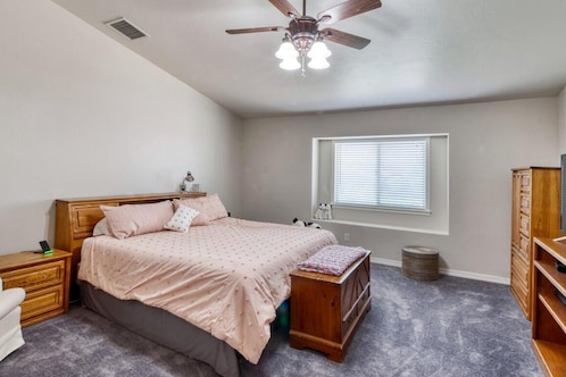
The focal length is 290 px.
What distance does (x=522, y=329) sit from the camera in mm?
2404

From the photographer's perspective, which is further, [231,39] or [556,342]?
[231,39]

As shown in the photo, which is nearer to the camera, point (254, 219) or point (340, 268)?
point (340, 268)

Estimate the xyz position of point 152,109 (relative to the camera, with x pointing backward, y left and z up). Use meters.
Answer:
(-3.93, 1.73, 1.04)

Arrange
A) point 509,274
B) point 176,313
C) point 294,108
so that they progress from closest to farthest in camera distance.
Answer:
point 176,313, point 509,274, point 294,108

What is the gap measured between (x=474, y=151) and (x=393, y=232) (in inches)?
58.9

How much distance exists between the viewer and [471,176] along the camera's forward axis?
3.74 meters

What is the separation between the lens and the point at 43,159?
291 cm

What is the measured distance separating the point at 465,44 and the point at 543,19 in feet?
1.70

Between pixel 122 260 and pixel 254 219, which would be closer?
pixel 122 260

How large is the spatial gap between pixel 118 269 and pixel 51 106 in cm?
183

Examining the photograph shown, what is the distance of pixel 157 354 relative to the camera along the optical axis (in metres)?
2.09

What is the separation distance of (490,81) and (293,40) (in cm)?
242

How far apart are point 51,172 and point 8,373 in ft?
6.01

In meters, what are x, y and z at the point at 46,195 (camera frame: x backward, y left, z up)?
(-2.93, 2.36, -0.08)

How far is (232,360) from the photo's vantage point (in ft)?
5.95

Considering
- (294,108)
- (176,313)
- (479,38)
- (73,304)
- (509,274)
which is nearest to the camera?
(176,313)

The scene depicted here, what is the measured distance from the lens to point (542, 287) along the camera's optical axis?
2.12m

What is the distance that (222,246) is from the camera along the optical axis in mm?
2519

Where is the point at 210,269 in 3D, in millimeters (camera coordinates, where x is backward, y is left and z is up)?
(-1989, 497, -563)

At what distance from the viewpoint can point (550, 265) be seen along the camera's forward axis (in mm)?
2049

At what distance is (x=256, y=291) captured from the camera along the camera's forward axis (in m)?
1.86

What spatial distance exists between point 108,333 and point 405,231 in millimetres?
3737
